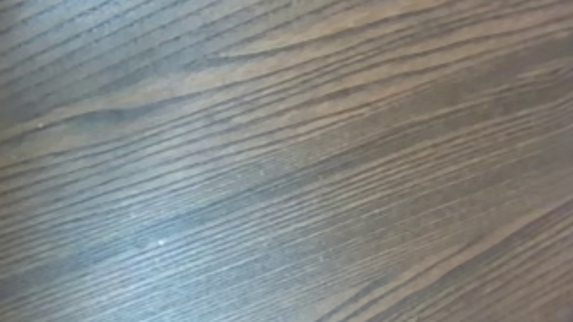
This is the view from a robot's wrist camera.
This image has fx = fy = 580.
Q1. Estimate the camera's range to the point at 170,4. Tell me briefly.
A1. The distance between the lens and the point at 170,4 is 0.264 metres.

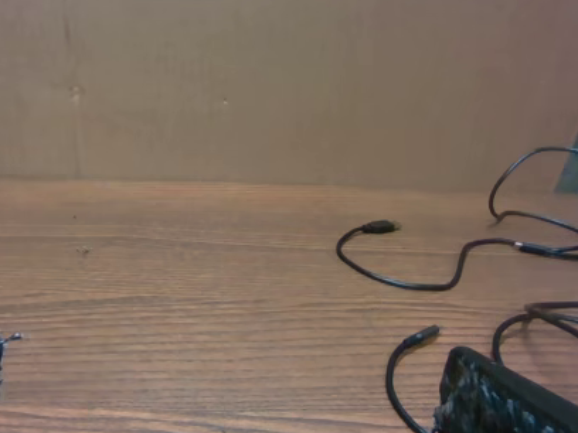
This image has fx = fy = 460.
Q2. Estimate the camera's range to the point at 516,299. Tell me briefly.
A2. The distance between the lens and the point at 516,299 is 0.455 metres.

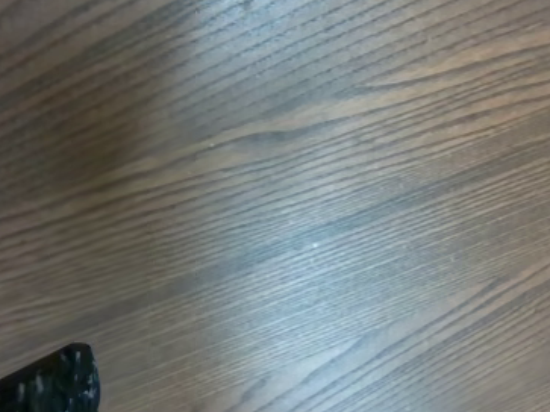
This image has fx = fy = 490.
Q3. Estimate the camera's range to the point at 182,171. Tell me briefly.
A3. The distance between the lens and the point at 182,171 is 0.278 metres.

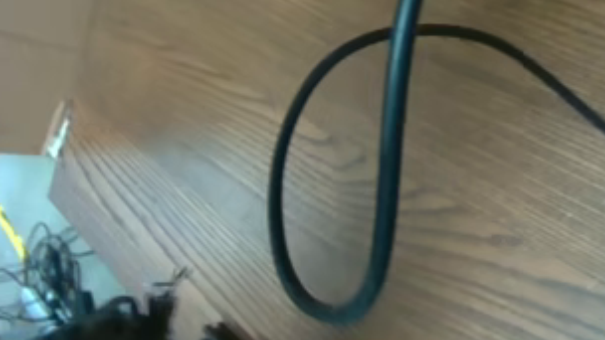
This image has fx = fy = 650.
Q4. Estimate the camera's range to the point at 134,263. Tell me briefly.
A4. The distance between the lens and the point at 134,263 is 0.744 metres.

